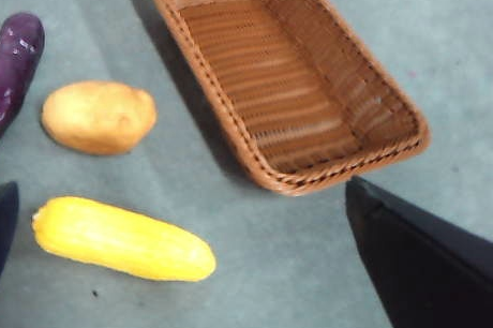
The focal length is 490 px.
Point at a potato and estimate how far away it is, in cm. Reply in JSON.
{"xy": [95, 117], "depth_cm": 38.2}
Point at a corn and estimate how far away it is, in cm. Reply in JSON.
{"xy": [76, 228], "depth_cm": 33.6}
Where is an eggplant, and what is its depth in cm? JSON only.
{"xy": [8, 79], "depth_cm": 40.7}
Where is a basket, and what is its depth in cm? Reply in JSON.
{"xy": [312, 114], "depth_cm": 51.2}
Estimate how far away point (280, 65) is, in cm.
54.9
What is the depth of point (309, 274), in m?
0.403
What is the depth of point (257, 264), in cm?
39.8
